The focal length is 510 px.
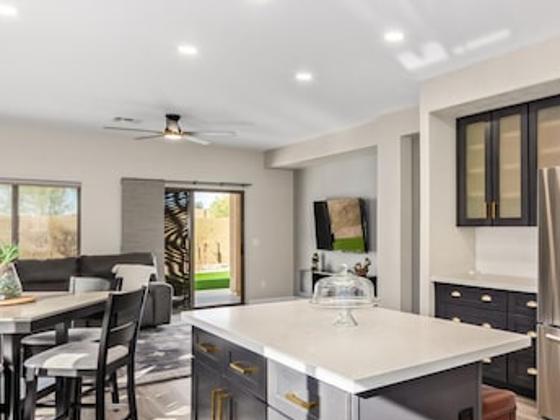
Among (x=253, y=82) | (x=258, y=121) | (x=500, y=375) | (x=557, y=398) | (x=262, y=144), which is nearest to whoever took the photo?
(x=557, y=398)

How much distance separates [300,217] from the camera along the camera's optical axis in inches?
370

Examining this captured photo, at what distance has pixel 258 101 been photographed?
18.8ft

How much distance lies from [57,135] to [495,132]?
6166mm

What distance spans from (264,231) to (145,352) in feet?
12.9

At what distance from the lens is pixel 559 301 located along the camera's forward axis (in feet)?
9.96

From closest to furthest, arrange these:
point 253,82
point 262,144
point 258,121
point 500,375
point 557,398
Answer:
point 557,398 < point 500,375 < point 253,82 < point 258,121 < point 262,144

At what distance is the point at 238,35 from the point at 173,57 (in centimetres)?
80

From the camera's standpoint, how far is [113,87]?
5.33 m

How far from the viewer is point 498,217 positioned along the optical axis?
401cm

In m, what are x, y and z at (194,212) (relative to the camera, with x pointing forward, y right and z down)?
(9.01, -1.38, 0.06)

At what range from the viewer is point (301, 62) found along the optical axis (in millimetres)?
4330

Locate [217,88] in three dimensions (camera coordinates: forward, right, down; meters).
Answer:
(5.26, -0.58, -1.19)

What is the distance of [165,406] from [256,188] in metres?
5.57

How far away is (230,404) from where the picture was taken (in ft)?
7.33

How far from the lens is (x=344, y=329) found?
7.07 ft

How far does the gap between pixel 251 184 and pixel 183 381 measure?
4997mm

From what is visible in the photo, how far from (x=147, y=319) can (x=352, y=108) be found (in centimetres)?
373

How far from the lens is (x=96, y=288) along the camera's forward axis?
4384mm

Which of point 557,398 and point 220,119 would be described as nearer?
point 557,398

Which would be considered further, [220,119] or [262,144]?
[262,144]

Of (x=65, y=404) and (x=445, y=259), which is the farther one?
(x=445, y=259)

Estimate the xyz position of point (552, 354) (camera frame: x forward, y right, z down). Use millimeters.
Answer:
(3062, 1795, 953)
